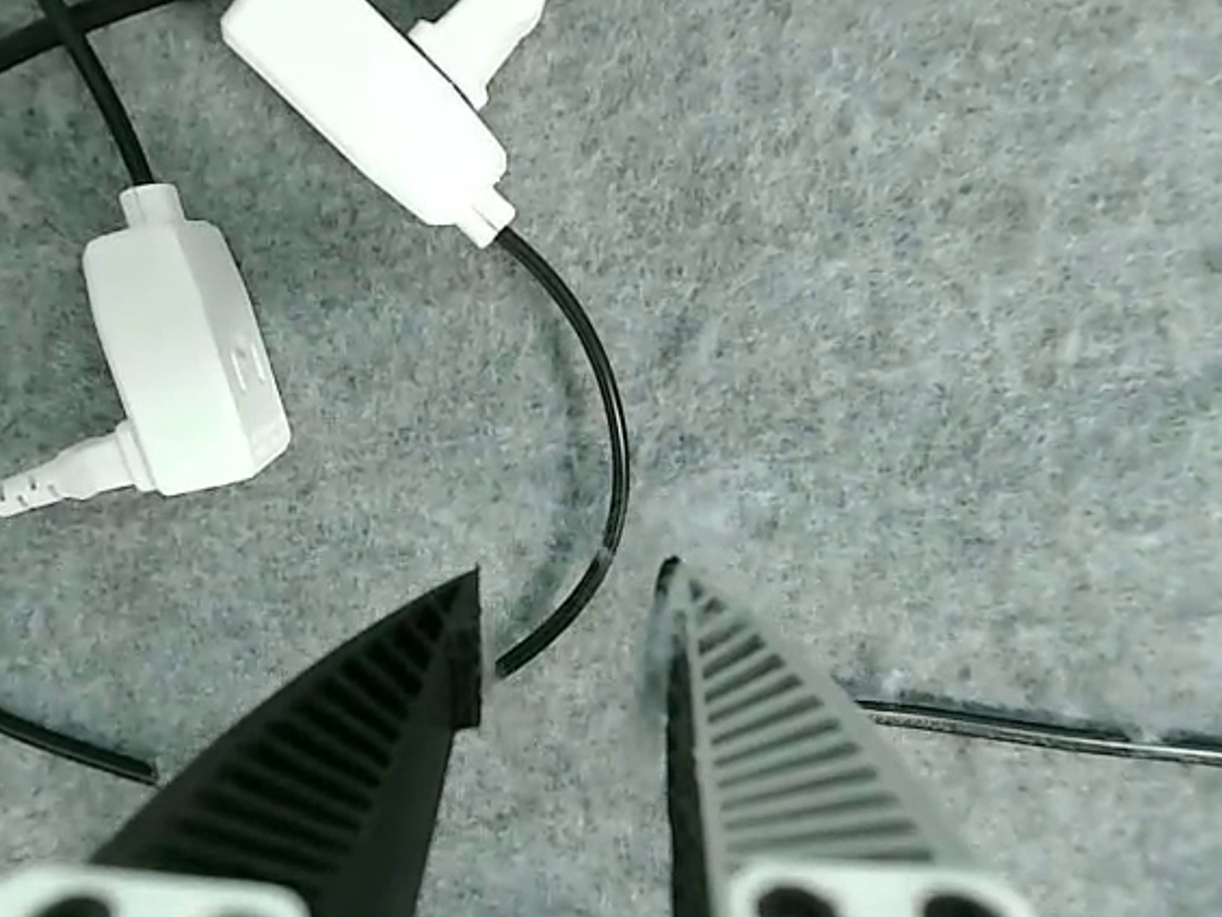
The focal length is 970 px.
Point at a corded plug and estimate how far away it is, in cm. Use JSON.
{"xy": [206, 422], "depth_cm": 17.7}
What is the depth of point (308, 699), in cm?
10.4
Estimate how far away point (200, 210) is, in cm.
19.3
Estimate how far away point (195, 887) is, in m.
0.077
